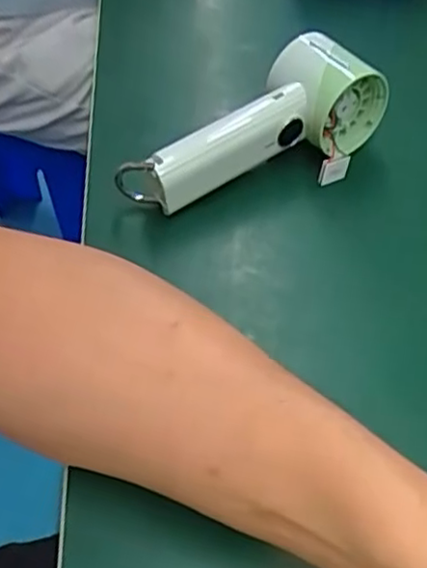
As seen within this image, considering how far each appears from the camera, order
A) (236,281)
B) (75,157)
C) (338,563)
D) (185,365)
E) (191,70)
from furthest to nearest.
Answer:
(75,157) → (191,70) → (236,281) → (185,365) → (338,563)

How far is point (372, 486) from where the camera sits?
0.751ft

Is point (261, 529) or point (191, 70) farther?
point (191, 70)

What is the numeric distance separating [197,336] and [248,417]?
4.8 centimetres

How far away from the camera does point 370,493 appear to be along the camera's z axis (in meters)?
0.23

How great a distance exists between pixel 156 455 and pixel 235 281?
16.5 centimetres

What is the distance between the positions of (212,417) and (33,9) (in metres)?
0.73

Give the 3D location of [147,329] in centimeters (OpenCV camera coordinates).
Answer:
(-2.7, 2.0, 28.2)

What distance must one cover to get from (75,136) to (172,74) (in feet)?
1.25

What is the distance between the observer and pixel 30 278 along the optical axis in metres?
0.29

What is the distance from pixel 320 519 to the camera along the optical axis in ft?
0.77

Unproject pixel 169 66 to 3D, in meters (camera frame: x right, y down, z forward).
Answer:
(-0.039, -0.196, 0.613)

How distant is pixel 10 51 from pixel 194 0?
313mm

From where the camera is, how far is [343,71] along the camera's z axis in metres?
0.44

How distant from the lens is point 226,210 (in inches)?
17.25

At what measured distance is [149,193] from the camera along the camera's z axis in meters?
0.43

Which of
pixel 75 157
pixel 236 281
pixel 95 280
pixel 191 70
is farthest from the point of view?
pixel 75 157

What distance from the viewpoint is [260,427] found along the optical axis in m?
0.25

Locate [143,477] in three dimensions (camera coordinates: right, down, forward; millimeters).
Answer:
(-30, 85, 284)

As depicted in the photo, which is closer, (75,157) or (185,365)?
(185,365)

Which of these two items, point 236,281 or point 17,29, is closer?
point 236,281

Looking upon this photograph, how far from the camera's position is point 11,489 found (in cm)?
118.1

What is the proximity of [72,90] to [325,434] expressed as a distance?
0.73m
